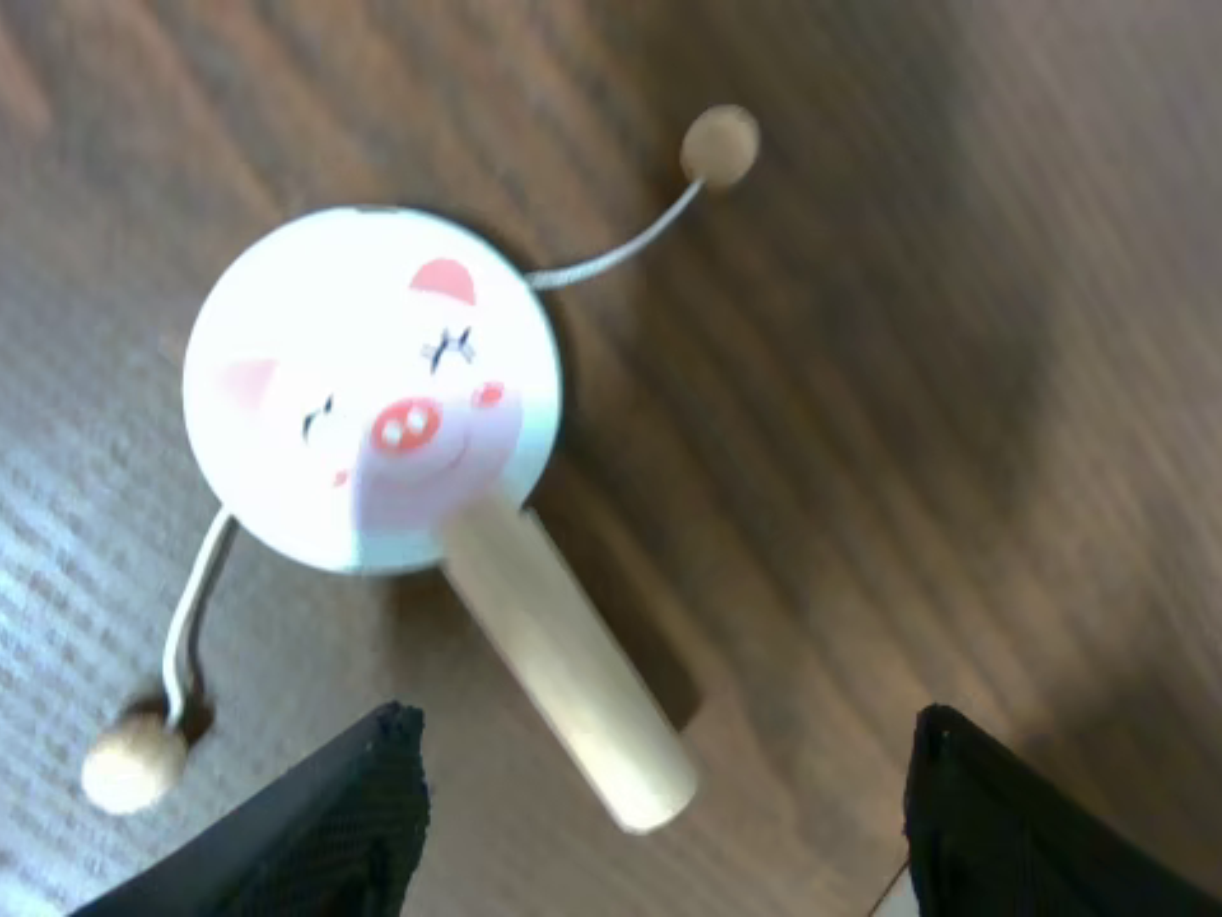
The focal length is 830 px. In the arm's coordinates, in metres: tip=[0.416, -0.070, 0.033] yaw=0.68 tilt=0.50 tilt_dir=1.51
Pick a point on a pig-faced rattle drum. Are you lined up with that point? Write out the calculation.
Pig-faced rattle drum: at (372, 368)
Where the gripper would land: (572, 663)
Offset right in the picture ≈ -0.028 m
Offset up in the picture ≈ 0.045 m
Picture right, in the arm's axes = (cos(yaw), sin(yaw)) = (cos(0.68), sin(0.68)) = (0.778, 0.629)
Picture up, in the arm's axes = (-sin(yaw), cos(yaw)) = (-0.629, 0.778)
Move = offset right * picture right + offset up * picture up = -0.028 * (0.778, 0.629) + 0.045 * (-0.629, 0.778) = (-0.050, 0.017) m
Goal = tip + move = (0.416, -0.070) + (-0.050, 0.017) = (0.366, -0.053) m
Length of the move = sqrt((-0.050)^2 + 0.017^2) = 0.053 m
Lined up (within 0.02 m)? 0.053 >= 0.02, so no
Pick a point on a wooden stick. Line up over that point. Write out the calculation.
Wooden stick: at (507, 571)
Where the gripper would land: (572, 663)
Offset right in the picture ≈ -0.009 m
Offset up in the picture ≈ 0.015 m
Picture right, in the arm's axes = (cos(yaw), sin(yaw)) = (cos(0.68), sin(0.68)) = (0.778, 0.629)
Picture up, in the arm's axes = (-sin(yaw), cos(yaw)) = (-0.629, 0.778)
Move = offset right * picture right + offset up * picture up = -0.009 * (0.778, 0.629) + 0.015 * (-0.629, 0.778) = (-0.016, 0.006) m
Goal = tip + move = (0.416, -0.070) + (-0.016, 0.006) = (0.400, -0.064) m
Length of the move = sqrt((-0.016)^2 + 0.006^2) = 0.017 m
Lined up before the move (within 0.02 m)? 0.017 < 0.02, so yes
